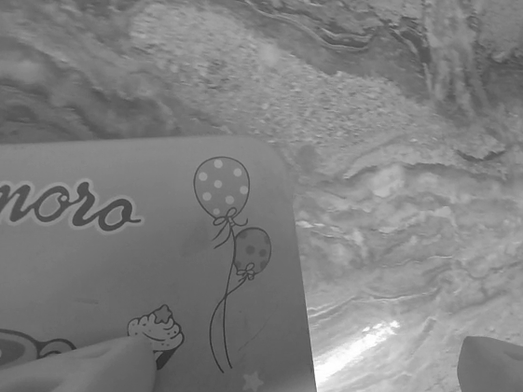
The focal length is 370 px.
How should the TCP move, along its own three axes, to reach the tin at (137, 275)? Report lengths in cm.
Left: 4.4 cm, up: 1.7 cm, forward: 1.1 cm
